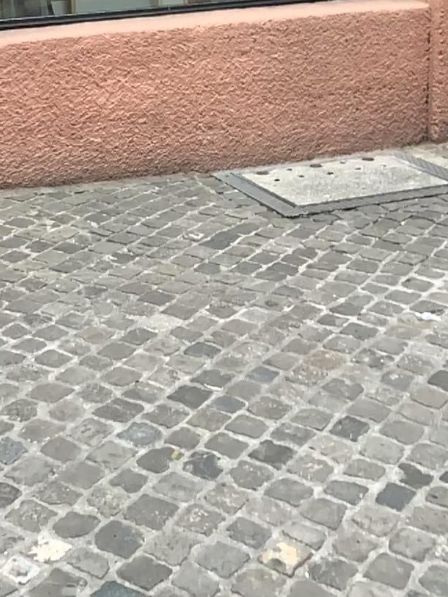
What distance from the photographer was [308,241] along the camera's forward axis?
13.2 ft

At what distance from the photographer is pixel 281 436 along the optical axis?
2.85 meters

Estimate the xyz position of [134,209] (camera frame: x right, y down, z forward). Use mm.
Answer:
(-335, -337, 4332)

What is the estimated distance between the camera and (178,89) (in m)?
4.87

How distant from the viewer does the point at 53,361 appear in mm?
3161

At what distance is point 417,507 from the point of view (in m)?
2.61

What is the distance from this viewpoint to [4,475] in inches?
104

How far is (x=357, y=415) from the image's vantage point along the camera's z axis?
296 centimetres

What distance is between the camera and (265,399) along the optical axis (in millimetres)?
3016

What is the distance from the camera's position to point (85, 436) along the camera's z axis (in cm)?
281
